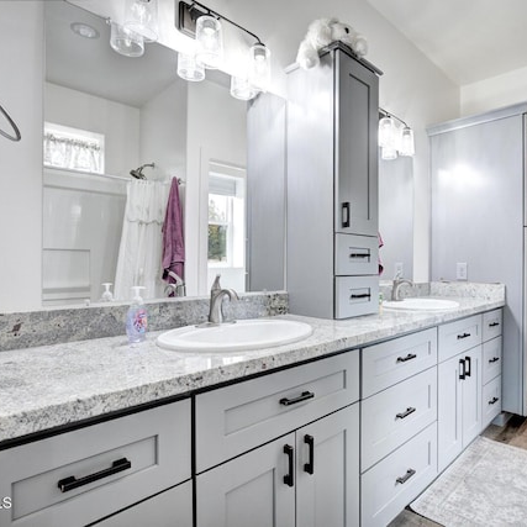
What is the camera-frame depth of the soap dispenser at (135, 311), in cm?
112.2
